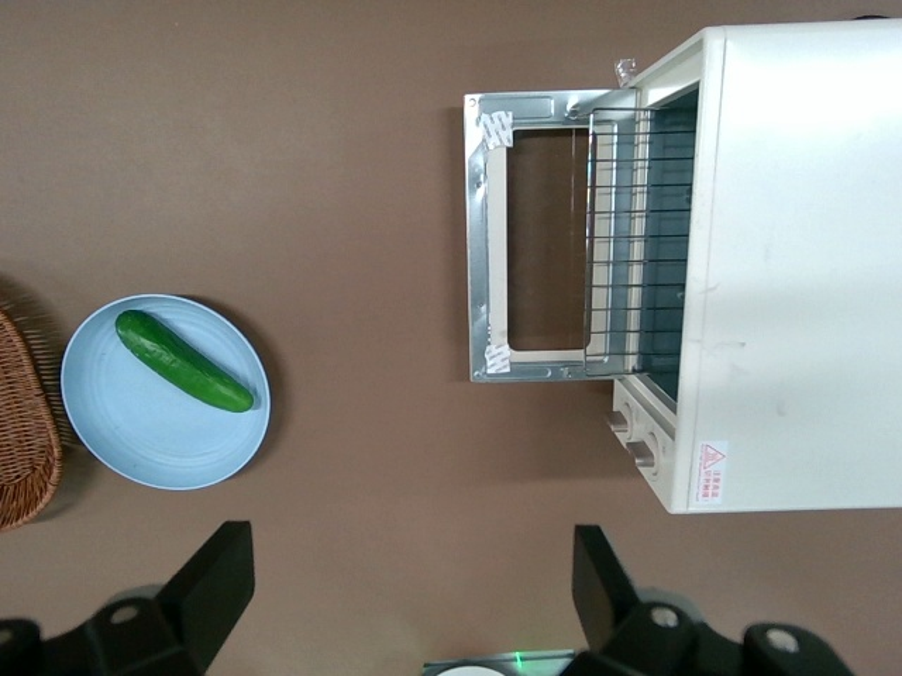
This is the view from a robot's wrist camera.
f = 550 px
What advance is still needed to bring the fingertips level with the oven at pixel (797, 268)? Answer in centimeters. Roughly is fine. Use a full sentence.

In the pointing direction, the distance still to close between the jaws and the oven at pixel (797, 268) is 24 centimetres.

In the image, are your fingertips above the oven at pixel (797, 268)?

No.

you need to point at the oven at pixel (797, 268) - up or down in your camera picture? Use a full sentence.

Judging by the wrist camera, the tool tip reaches alignment with the oven at pixel (797, 268) by moving up.

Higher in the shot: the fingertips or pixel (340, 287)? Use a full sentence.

Pixel (340, 287) is higher in the shot.

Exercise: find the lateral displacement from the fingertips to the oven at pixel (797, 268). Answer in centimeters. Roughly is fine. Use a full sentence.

For the fingers to line up with the oven at pixel (797, 268), the hand should shift 25 centimetres right.

